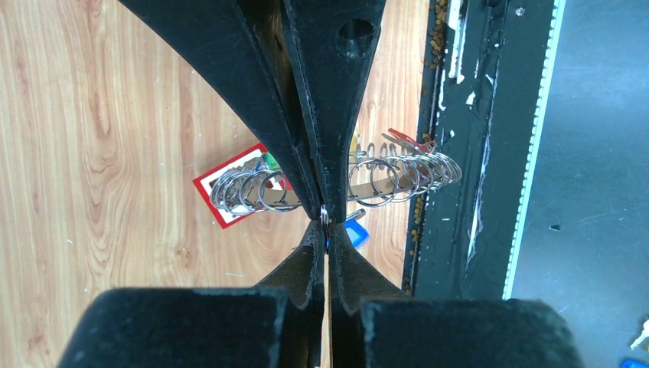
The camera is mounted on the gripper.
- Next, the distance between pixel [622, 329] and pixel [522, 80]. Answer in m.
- About 0.371 metres apart.
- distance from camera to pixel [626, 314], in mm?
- The camera is 445 millimetres from pixel [626, 314].
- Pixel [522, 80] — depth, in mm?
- Estimated at 381 millimetres.
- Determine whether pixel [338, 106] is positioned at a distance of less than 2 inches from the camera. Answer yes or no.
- no
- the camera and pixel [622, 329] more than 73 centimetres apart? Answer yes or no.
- no
